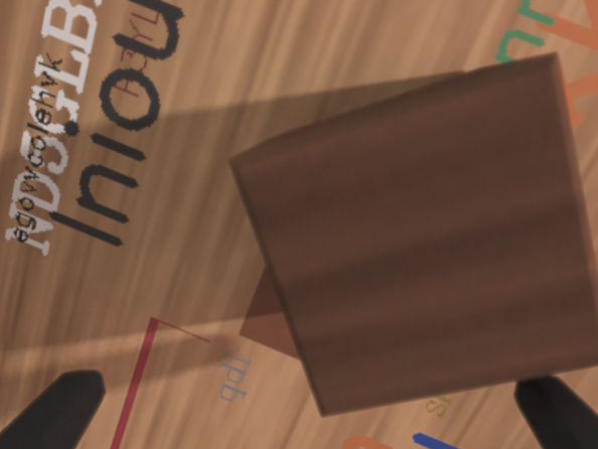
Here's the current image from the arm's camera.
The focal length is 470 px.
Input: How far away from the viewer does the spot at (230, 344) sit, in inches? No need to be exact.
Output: approximately 5 inches
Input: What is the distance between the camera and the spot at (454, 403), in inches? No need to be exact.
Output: approximately 5 inches
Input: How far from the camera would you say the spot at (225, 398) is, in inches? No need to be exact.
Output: approximately 5 inches
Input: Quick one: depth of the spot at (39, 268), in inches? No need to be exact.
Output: approximately 5 inches
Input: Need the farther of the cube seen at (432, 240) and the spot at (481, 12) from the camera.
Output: the spot at (481, 12)
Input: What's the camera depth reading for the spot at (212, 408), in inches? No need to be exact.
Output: approximately 5 inches
